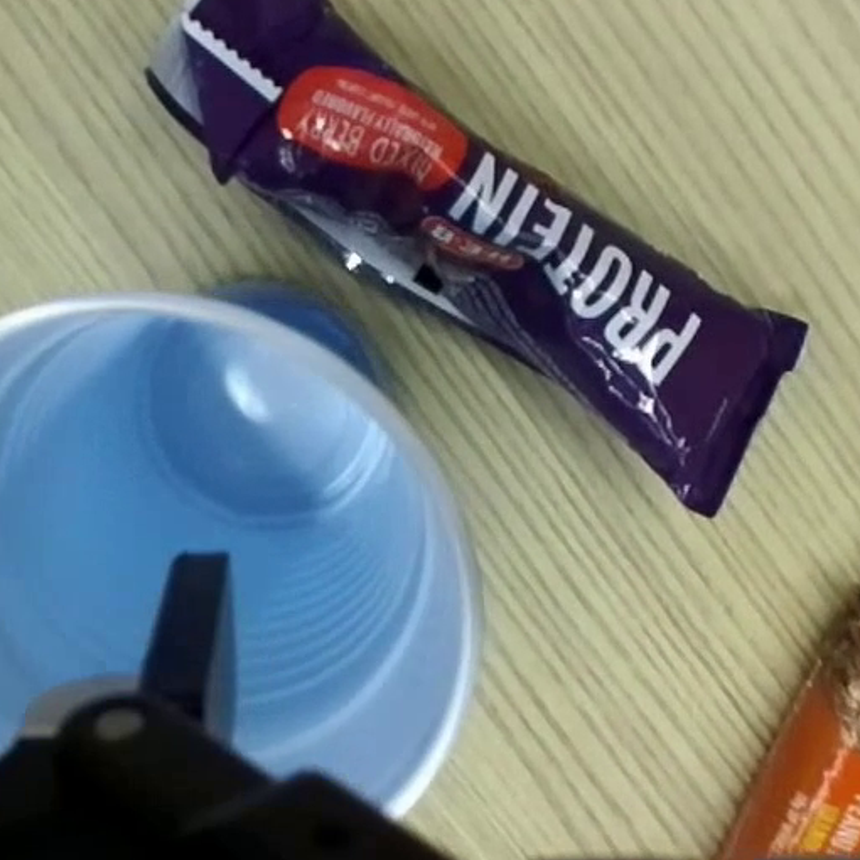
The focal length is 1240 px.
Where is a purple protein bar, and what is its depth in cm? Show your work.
Position in the image: (491, 235)
Endpoints: (179, 11), (760, 426)
Span in pixels = √((760 − 179)² + (426 − 11)²) = 714 px
True span ≈ 14.1 cm
Depth = focal length × true span ÷ span in pixels = 1240 × 14.1 ÷ 714 = 24.5 cm
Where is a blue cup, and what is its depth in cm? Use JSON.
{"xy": [322, 538], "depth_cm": 28.1}
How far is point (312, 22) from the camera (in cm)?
23.7
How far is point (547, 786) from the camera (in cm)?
30.7
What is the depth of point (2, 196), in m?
0.283
